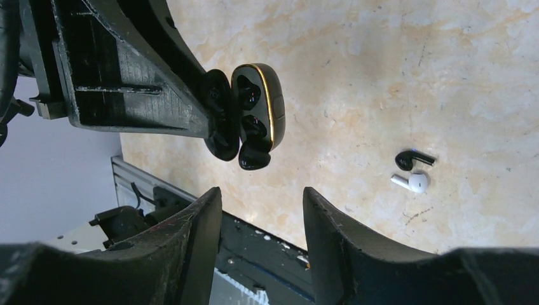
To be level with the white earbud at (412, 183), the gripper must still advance six centimetres.
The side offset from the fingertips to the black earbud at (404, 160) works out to twelve centimetres right.
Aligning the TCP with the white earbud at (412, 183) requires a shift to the right.
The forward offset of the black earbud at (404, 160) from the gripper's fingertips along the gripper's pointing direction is seven centimetres.
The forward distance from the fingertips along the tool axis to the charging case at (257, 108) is four centimetres.
